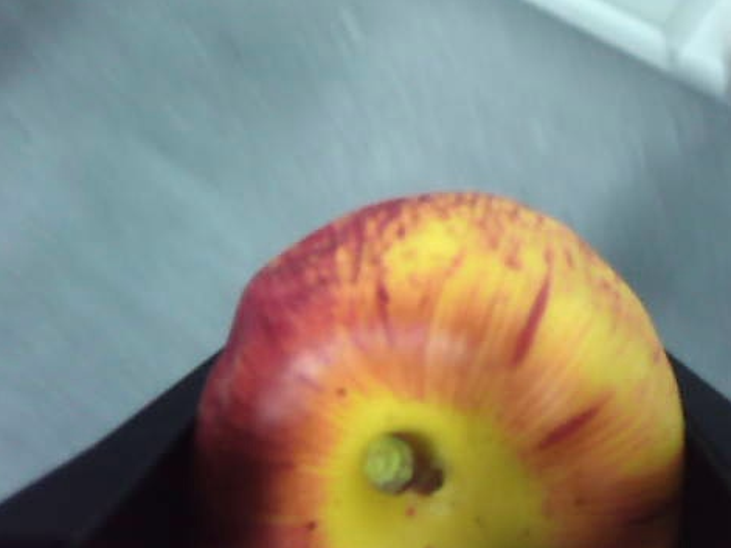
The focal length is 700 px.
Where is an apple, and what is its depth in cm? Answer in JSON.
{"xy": [449, 395], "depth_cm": 7.6}
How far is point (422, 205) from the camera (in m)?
0.089
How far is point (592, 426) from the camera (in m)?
0.076
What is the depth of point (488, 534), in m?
0.075
